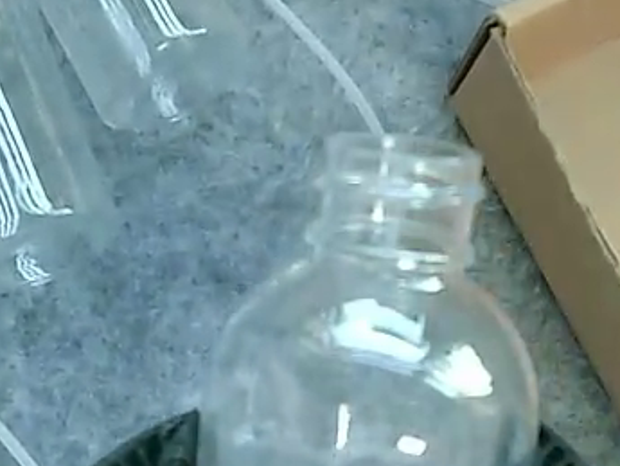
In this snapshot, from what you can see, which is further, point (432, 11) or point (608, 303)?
point (432, 11)

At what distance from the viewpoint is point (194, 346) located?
20.8cm

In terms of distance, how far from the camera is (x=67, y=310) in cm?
20.8

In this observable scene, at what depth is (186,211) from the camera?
0.219 meters

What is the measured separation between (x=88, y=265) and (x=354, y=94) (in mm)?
88

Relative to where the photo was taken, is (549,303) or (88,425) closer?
(88,425)

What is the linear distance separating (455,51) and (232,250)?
3.46 inches

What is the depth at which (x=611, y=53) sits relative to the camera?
24.1 centimetres

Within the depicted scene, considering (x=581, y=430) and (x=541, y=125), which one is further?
(x=581, y=430)

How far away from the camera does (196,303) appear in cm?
21.2

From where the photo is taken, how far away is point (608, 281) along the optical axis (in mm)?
186

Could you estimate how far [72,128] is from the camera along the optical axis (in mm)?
223

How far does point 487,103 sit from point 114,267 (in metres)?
0.105

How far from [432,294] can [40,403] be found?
4.95 inches

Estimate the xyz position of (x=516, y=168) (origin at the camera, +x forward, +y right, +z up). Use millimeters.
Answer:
(208, 52, 16)

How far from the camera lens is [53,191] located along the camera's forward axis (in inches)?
8.54

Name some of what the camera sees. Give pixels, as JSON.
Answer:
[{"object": "uncapped clear bottle", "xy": [365, 394]}]

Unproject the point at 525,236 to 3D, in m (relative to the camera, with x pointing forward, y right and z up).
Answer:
(0.219, 0.058, -0.001)
